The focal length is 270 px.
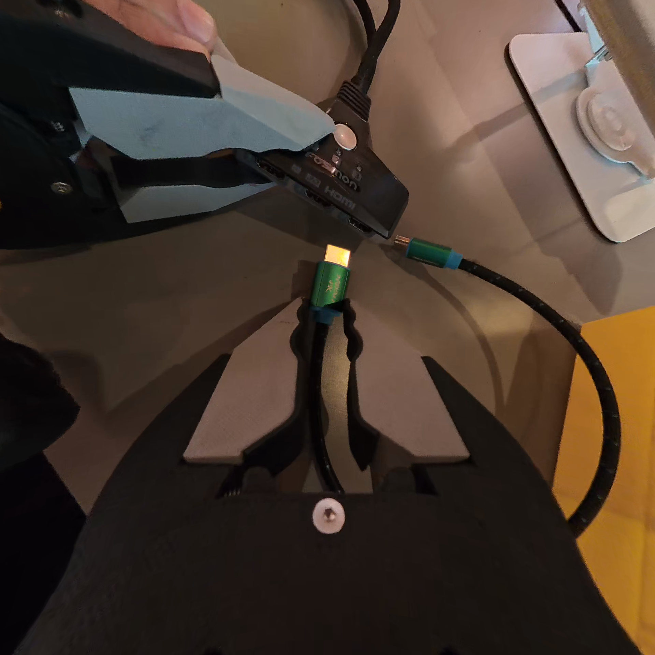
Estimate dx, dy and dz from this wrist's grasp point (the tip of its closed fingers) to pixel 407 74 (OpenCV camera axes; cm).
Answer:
(6.6, -19.1, 7.0)

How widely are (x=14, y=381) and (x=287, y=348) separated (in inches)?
2.82

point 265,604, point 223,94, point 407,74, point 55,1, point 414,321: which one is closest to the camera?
point 265,604

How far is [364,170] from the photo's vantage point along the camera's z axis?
0.464ft

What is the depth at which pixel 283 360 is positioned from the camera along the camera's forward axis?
93 mm

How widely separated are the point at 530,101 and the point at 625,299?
20.6 cm

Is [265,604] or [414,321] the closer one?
[265,604]

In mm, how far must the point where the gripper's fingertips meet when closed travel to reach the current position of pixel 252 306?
42

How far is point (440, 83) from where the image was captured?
0.762 feet

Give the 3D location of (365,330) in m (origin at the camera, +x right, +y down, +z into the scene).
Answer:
(0.015, 0.001, 0.108)

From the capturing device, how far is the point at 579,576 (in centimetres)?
4.6

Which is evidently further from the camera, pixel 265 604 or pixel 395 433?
pixel 395 433

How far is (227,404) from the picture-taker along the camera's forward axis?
7.6 centimetres

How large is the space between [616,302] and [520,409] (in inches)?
6.10

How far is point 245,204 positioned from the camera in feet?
0.544

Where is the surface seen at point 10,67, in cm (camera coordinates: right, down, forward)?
(-7.5, -6.2, 6.5)

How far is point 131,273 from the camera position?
0.465 ft

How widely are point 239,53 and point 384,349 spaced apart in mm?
222

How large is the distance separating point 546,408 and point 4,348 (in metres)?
0.288

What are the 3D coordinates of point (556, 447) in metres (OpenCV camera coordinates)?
(0.165, 0.087, 0.198)

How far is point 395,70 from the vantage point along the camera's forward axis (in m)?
0.221

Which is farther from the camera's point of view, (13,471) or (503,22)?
(503,22)

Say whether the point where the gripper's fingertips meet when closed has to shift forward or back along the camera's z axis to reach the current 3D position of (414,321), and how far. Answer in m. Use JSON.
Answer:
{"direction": "forward", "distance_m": 0.032}

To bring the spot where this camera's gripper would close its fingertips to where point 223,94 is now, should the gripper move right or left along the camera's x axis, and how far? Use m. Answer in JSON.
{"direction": "left", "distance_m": 0.034}

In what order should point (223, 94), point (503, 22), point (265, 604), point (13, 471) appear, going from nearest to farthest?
1. point (265, 604)
2. point (223, 94)
3. point (13, 471)
4. point (503, 22)

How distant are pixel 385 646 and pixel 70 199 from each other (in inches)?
6.04

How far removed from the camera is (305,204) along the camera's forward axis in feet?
0.581
